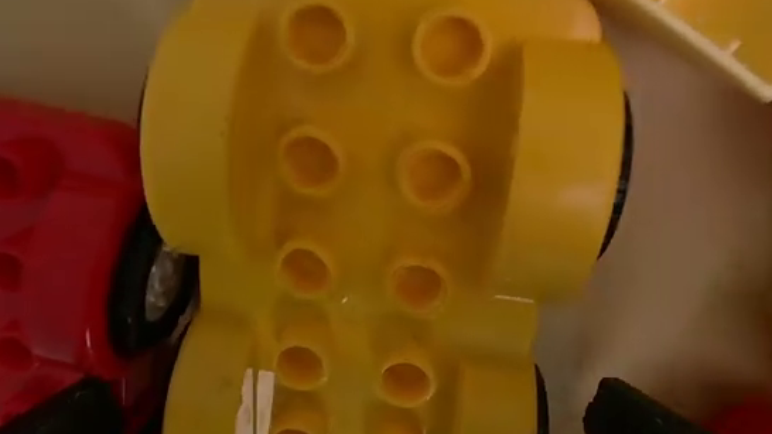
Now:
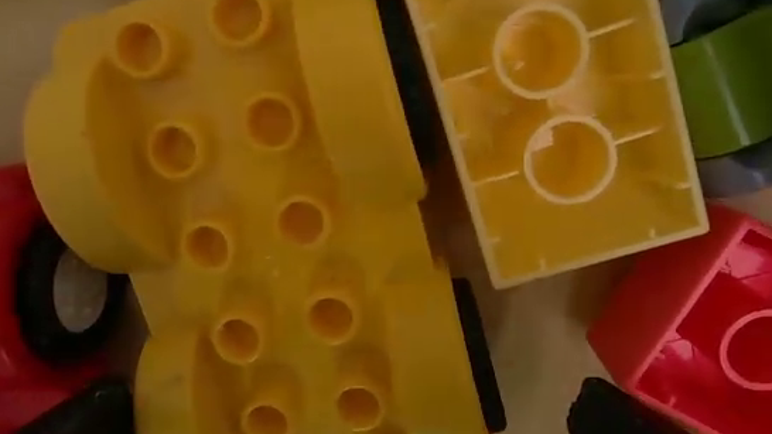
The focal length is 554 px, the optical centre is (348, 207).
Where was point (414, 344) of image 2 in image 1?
moved
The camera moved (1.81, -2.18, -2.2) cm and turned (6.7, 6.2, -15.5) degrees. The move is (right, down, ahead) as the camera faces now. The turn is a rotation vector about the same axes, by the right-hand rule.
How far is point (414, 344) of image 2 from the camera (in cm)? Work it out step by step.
Same point in image 1: it moved, so can't triangulate
Estimated depth ≈ 8.3 cm
